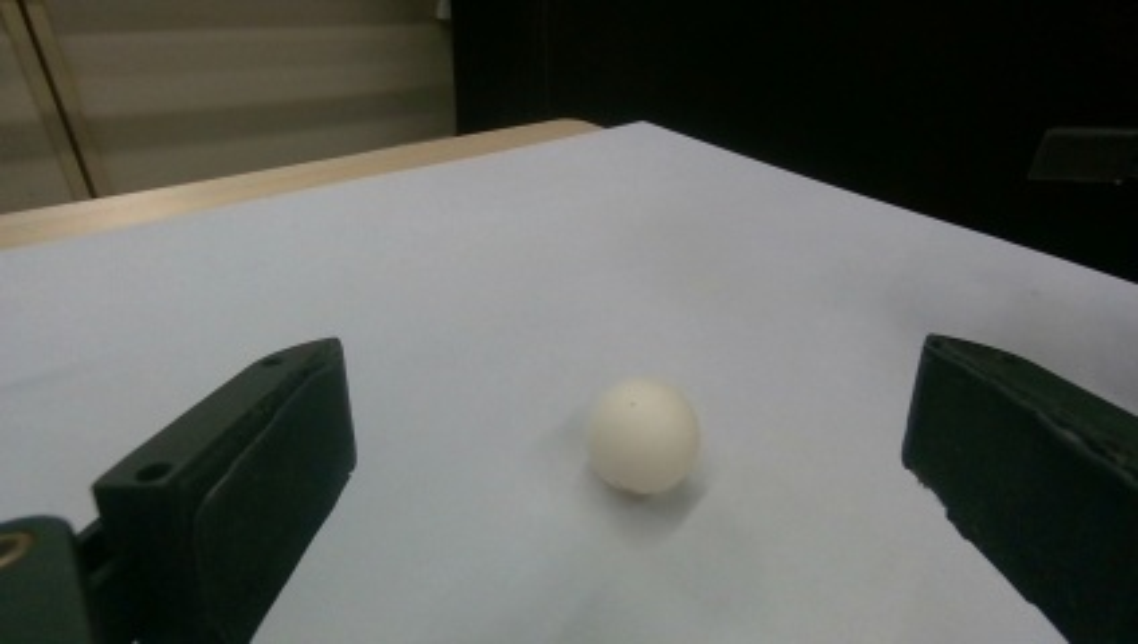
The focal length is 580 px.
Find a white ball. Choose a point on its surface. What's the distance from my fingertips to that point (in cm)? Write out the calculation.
Where the fingertips would meet: at (618, 361), depth ≈ 11.4 cm
White ball: at (642, 425), depth ≈ 18.9 cm
Ahead = object depth - fingertip depth = 18.9 - 11.4 = 7.5 cm
Right of the fingertips ≈ 1.4 cm
Down from the fingertips ≈ 2.6 cm
Distance = √(ahead² + right² + down²) = √(7.5² + 1.4² + 2.6²) = 8.1 cm
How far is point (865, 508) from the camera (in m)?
0.217
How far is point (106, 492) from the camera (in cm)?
5.1
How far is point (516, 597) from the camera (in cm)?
17.4
